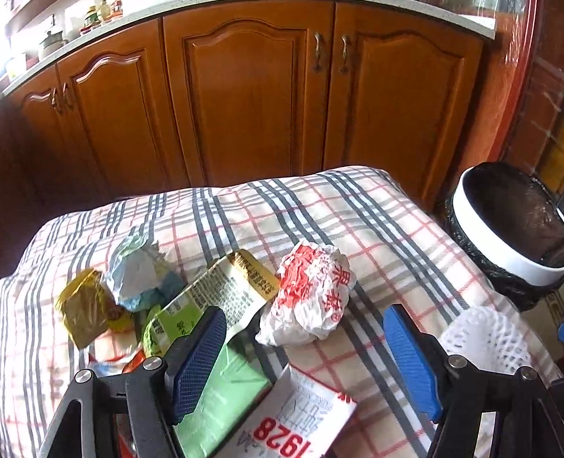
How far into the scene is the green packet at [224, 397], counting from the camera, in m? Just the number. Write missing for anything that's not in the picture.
0.135

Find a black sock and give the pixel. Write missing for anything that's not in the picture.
missing

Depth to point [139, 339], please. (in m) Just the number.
0.205

